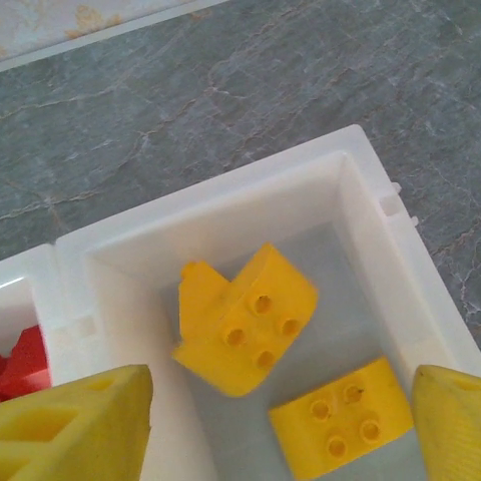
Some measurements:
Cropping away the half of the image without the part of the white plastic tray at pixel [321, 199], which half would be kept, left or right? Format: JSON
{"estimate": "right"}
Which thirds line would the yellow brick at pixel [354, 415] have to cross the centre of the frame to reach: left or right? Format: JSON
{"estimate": "left"}
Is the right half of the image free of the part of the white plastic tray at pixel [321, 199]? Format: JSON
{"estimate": "no"}
